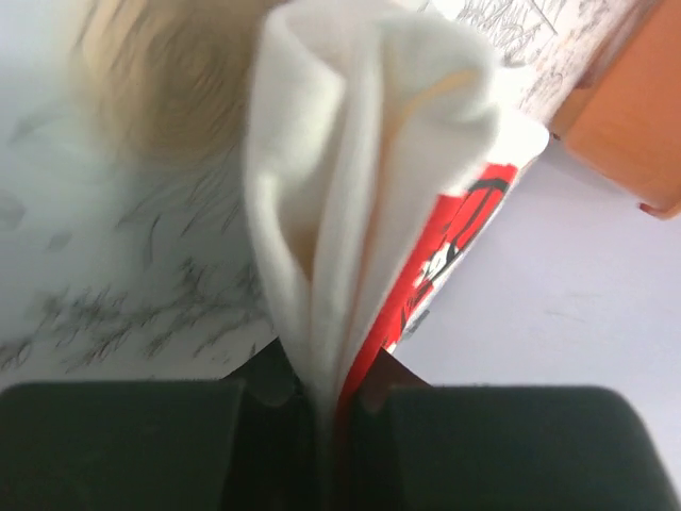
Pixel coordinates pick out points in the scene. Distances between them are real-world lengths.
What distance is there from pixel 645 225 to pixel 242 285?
75.2 cm

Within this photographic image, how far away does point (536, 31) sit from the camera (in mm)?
210

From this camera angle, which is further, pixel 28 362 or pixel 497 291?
pixel 497 291

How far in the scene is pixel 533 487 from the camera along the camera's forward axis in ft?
0.10

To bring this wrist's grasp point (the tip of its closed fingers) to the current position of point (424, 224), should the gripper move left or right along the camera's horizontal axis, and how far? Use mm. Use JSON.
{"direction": "right", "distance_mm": 18}

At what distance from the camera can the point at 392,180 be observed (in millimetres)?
77

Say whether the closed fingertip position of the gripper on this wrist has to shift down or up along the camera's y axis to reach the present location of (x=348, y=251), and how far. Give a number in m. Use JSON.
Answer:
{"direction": "up", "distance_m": 0.019}

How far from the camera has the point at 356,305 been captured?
0.08 metres

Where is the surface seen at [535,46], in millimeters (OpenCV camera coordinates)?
(111, -116, 226)

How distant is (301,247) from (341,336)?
0.02 m

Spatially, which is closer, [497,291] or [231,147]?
[231,147]

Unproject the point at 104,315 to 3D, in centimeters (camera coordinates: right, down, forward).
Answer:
(-4.8, 1.2, 8.8)

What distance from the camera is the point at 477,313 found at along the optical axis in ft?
2.67

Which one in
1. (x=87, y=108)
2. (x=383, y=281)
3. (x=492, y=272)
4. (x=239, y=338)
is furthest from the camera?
(x=492, y=272)

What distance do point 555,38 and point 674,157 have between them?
0.28 meters

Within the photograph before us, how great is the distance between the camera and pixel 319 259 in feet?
0.26

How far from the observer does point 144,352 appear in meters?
0.11

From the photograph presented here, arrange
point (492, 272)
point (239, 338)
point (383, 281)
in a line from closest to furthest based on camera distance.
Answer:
point (383, 281) → point (239, 338) → point (492, 272)

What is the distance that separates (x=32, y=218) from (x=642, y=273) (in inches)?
32.53

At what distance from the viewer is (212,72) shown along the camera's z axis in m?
0.07

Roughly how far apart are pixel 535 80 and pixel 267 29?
269 millimetres

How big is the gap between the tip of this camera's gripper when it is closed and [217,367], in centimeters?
4.8

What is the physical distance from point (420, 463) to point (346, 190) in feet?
0.16

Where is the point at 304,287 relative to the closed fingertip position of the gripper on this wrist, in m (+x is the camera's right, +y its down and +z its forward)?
(-0.004, -0.012, -0.067)

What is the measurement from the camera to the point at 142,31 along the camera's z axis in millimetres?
57

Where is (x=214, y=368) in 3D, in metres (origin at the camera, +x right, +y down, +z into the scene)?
(-0.044, 0.041, 0.156)

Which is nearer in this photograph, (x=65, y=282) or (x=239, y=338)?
(x=65, y=282)
